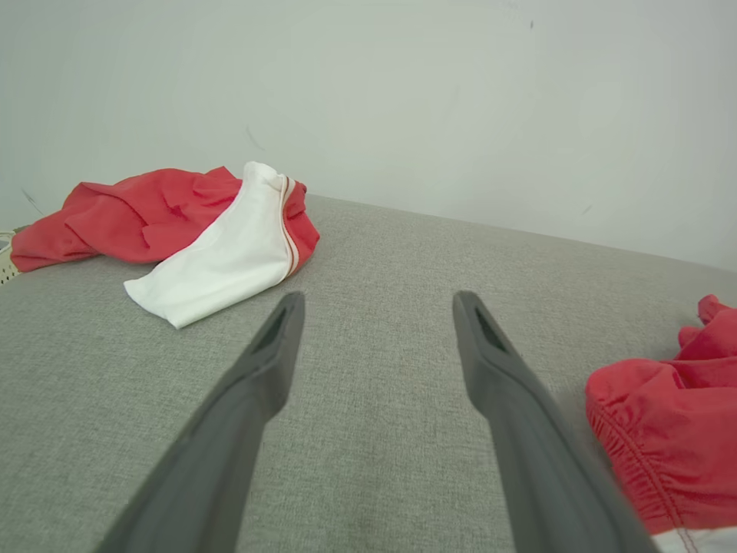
### Depth check: is the point at (364,176) in front of the point at (189,198) from the camera's point of view? (Y/N)
N

### Need to know if the point at (440,282) is further from the camera than the point at (219,71). (Y/N)
N

### what depth is the point at (682,250) at
24.3 inches

### From where this photo was taken, how far away is the point at (388,313)?
10.3 inches

### What's the distance to the point at (158,332) from the camera position?
9.0 inches

### Can you measure the point at (364,176) to the point at (682,250)?
21.8 inches

